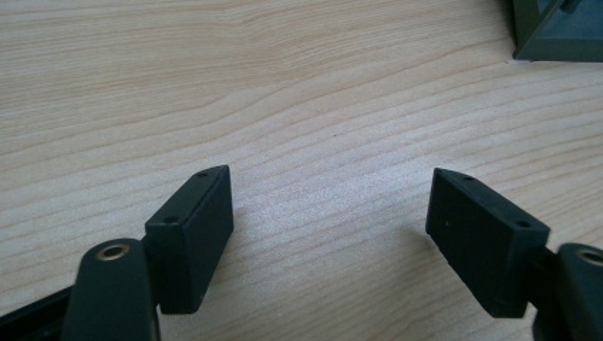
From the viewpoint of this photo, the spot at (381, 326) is 10 centimeters away.
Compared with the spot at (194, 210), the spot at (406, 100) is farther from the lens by 7 centimeters.
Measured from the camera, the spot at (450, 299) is 10 centimeters away.
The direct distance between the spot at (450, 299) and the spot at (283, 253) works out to 6 centimeters.
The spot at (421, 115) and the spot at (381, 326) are 9 centimeters apart.
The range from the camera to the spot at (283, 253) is 11 centimeters.
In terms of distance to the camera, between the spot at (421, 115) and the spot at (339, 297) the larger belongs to the spot at (421, 115).
